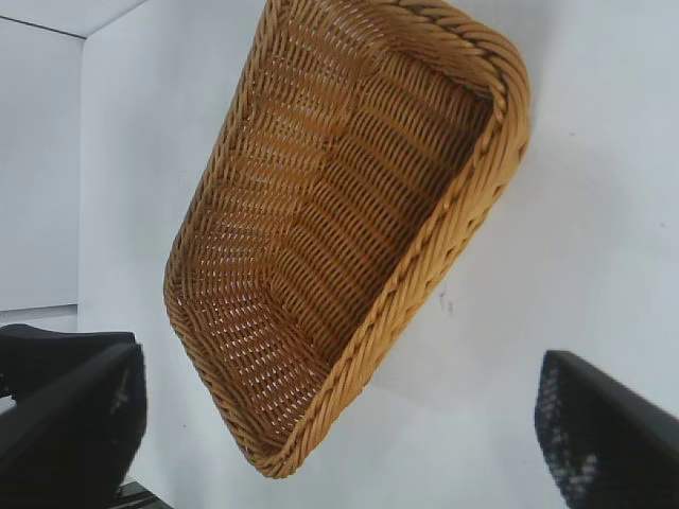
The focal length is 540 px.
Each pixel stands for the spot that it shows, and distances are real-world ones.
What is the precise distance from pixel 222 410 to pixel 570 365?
0.285 m

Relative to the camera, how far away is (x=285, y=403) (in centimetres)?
35.8

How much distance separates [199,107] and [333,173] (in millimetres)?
199

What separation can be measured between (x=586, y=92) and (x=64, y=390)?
280 millimetres

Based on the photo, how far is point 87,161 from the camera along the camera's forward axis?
2.232ft

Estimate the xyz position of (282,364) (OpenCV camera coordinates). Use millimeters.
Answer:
(-42, 87, 383)

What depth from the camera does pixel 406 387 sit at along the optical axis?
1.160ft

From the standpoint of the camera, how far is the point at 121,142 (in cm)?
62.3

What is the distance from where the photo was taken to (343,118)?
1.264 feet

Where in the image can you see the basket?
(462,217)

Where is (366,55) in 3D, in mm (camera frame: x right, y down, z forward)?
(16, -123, 361)

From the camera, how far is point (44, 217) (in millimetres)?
703

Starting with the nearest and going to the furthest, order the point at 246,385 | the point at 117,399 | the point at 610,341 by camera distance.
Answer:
the point at 117,399, the point at 610,341, the point at 246,385

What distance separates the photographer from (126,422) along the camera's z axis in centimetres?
11.1

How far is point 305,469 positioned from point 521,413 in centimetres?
18.5

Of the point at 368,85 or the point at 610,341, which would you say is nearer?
the point at 610,341

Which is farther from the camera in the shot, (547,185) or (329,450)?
(329,450)

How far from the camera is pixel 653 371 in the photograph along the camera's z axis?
0.262m
